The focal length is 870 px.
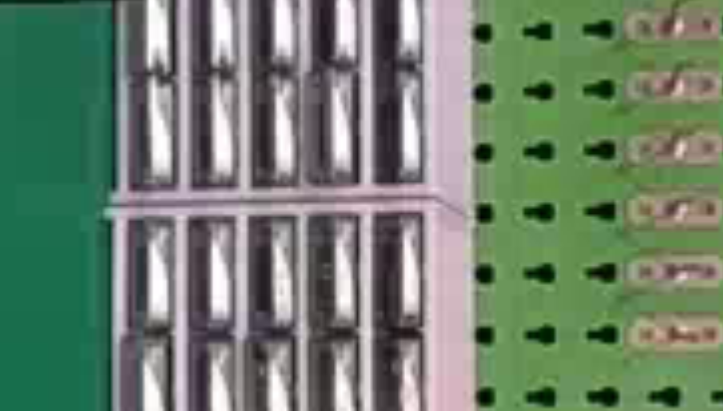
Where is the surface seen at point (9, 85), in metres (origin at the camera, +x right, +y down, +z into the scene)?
(-0.194, -0.066, 0.551)

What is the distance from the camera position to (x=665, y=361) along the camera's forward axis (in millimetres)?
644

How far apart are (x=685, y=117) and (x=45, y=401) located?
492 mm

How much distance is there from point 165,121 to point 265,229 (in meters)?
0.098

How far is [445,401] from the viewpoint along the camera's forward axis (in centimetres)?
57.3

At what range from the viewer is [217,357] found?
57.9 centimetres

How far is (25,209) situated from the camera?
0.551 metres

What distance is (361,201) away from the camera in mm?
570

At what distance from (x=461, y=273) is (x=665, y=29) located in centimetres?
25.9

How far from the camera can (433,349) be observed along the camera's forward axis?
55.1 cm

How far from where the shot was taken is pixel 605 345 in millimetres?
660

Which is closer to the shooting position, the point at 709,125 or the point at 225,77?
the point at 225,77

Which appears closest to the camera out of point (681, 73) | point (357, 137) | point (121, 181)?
point (357, 137)

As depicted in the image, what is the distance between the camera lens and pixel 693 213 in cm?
65.1

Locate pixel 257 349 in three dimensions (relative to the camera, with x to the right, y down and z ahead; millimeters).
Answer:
(-65, 94, 580)

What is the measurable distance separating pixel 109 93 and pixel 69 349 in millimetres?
173

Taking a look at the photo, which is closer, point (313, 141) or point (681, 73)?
point (313, 141)

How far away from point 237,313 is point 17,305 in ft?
0.403

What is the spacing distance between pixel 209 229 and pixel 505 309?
0.780ft

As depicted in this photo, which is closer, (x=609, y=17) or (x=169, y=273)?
(x=169, y=273)

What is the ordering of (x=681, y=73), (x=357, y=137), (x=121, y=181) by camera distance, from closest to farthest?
(x=357, y=137), (x=121, y=181), (x=681, y=73)

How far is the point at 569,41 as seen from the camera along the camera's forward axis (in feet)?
2.289

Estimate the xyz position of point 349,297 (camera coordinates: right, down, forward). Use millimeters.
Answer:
(-6, 59, 558)
